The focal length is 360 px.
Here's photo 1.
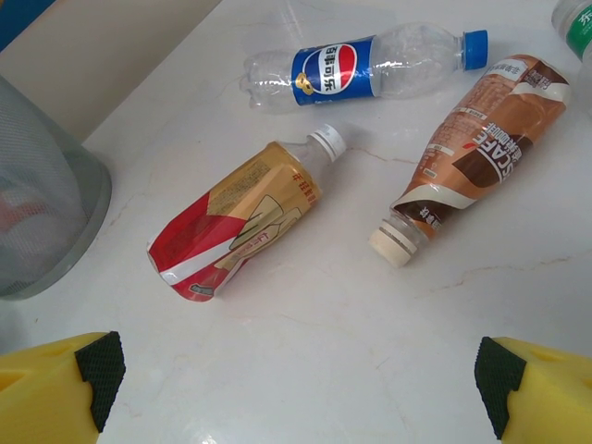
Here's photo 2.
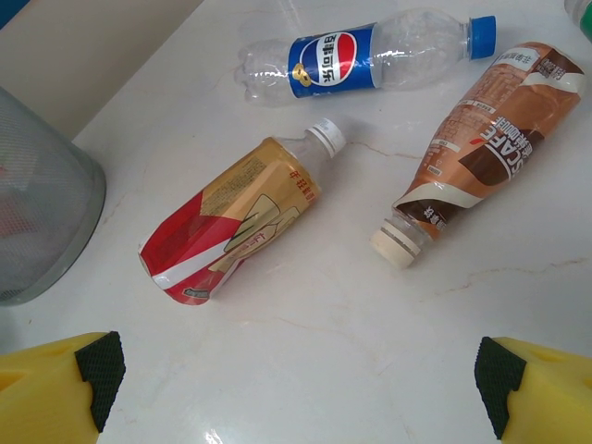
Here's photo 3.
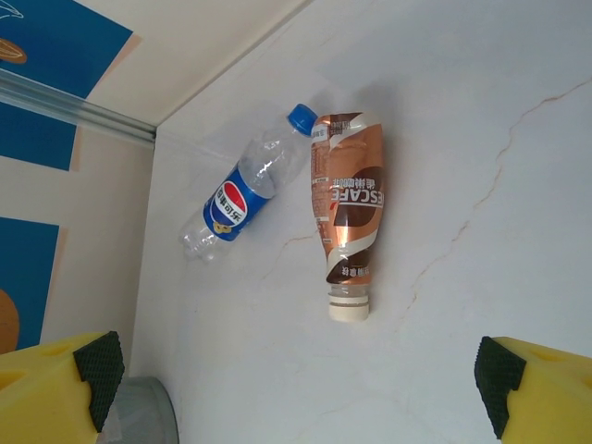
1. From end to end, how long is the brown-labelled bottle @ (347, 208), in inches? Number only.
6.4
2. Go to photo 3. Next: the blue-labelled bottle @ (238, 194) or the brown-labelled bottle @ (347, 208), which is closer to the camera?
brown-labelled bottle
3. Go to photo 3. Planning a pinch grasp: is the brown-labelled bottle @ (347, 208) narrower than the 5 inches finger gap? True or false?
true
